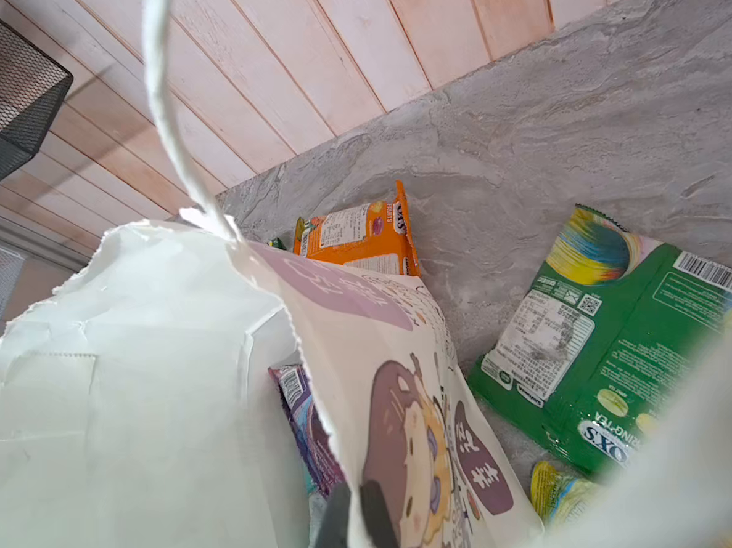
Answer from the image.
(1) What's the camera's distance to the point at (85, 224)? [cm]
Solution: 76.7cm
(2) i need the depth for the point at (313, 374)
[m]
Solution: 0.097m
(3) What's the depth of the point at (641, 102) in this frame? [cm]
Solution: 36.7cm
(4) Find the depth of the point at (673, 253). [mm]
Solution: 287mm
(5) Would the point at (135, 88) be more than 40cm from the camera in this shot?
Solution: Yes
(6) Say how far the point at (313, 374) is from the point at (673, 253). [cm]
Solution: 29.5cm
